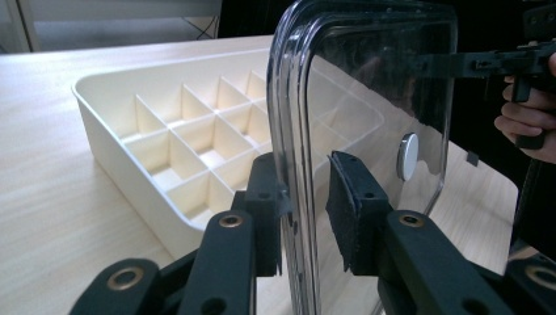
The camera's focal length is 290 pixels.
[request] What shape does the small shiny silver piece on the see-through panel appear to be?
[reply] It looks like an oval.
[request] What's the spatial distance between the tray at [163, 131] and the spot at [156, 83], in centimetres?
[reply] about 7.2 cm
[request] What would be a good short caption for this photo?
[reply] Gripper holding a clear lid by a divided container
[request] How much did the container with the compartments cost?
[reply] Can't tell from the photo.
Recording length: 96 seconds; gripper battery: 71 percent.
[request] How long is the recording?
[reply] 96 seconds
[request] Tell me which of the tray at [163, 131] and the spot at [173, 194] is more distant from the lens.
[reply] the tray at [163, 131]
